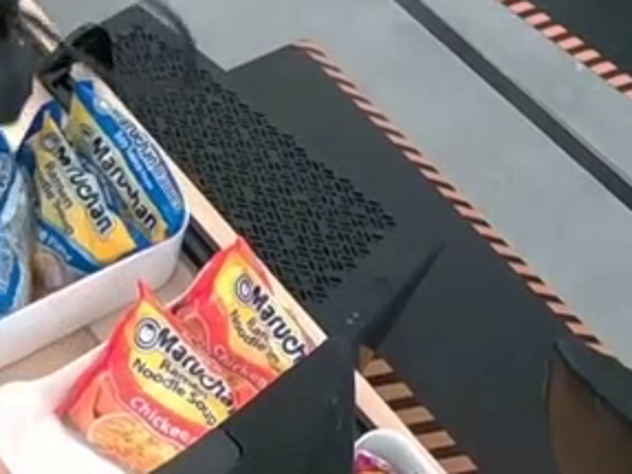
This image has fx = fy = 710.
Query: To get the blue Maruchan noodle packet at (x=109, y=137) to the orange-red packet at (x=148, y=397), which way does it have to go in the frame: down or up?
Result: down
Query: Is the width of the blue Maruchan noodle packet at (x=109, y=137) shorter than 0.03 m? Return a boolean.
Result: False
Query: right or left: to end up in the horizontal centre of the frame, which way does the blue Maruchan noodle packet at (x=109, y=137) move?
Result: right
